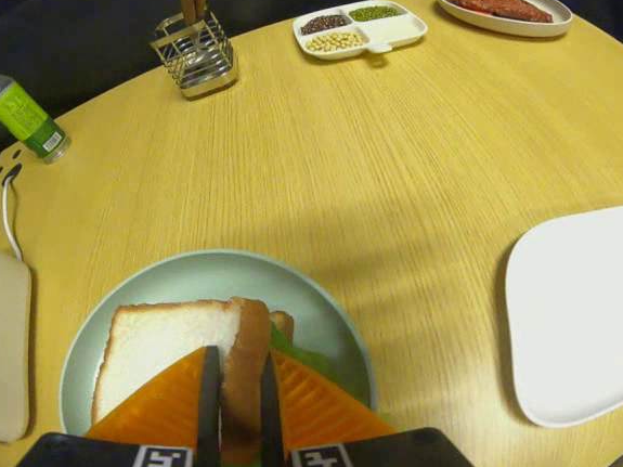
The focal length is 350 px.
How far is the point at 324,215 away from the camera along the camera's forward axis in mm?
256

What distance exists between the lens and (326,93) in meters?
0.33

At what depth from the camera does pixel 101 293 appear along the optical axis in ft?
0.86

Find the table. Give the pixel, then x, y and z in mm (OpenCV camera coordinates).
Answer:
(406, 156), at (76, -66, 263)

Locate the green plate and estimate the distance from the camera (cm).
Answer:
(189, 276), 22.8 cm

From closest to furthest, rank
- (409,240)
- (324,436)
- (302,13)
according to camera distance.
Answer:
(324,436)
(409,240)
(302,13)

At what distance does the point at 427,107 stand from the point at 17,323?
16.58 inches

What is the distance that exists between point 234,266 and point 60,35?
0.59 metres

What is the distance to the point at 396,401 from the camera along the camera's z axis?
176 mm

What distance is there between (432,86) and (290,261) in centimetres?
22.9

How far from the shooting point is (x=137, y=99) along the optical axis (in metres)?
0.45

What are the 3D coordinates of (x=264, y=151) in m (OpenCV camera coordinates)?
(-0.040, -0.085, 0.310)

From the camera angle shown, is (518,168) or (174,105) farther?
(174,105)

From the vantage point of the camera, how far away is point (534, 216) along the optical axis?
20.6cm

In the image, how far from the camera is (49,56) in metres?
0.43

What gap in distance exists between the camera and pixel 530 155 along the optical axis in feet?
0.75

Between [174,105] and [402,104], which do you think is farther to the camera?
[174,105]

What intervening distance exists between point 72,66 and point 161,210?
0.47 meters

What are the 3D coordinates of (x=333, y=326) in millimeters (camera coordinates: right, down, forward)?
(13, 58, 187)
